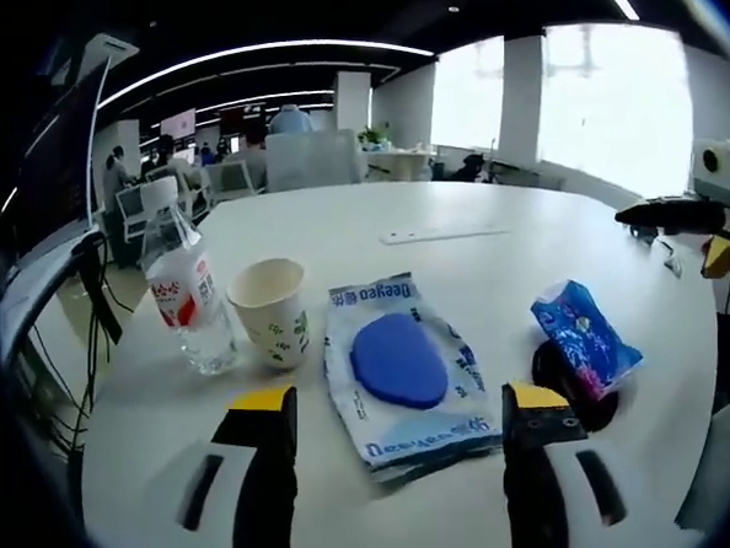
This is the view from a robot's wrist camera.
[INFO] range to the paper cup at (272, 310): 176 millimetres
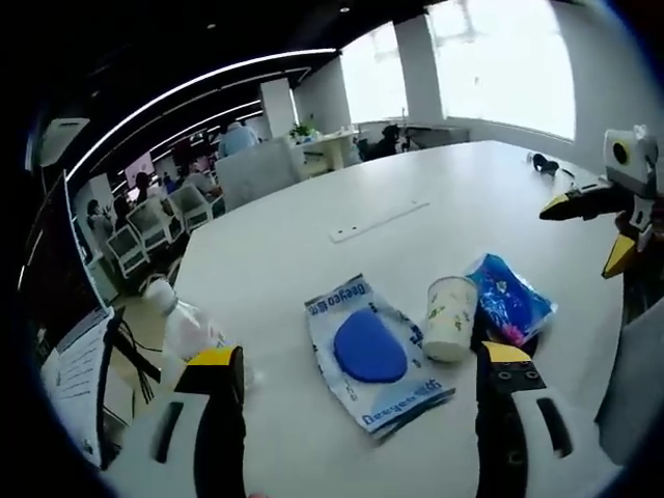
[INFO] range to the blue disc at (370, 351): 246 millimetres
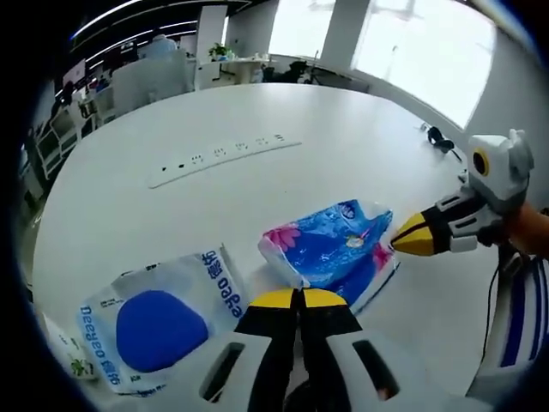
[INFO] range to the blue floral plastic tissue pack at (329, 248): 152 millimetres
